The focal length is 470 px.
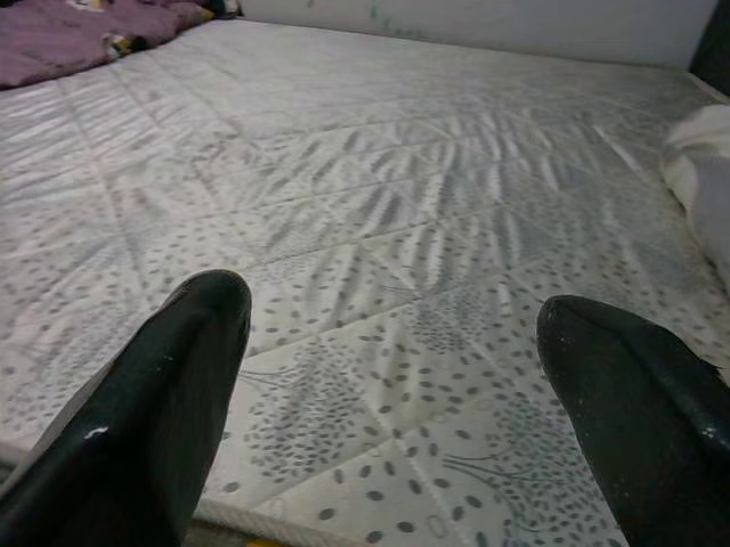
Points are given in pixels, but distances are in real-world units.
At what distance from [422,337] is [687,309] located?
0.248 metres

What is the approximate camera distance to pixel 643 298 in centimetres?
41.6

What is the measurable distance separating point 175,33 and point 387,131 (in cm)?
73.5

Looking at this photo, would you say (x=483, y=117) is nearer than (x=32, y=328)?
No

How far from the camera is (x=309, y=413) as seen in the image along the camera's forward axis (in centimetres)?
29.0

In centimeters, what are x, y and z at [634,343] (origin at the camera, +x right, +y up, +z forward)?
(4.1, -1.1, 7.1)

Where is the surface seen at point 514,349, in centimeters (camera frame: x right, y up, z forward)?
(11.1, -5.8, 34.7)

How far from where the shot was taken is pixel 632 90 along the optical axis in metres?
1.012

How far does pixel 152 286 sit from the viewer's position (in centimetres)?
37.8

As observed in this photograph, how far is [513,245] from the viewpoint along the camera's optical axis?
467 millimetres

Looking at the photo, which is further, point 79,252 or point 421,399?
point 79,252

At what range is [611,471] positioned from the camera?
7.5 centimetres

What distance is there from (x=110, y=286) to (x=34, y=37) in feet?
2.813

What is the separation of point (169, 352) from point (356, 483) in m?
0.218

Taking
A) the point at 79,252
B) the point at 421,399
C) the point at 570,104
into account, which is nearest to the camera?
the point at 421,399

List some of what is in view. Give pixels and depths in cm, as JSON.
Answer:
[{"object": "purple blanket", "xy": [80, 34], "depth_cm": 95.5}]

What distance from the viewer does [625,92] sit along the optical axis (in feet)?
3.252

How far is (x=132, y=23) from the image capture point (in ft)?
3.442
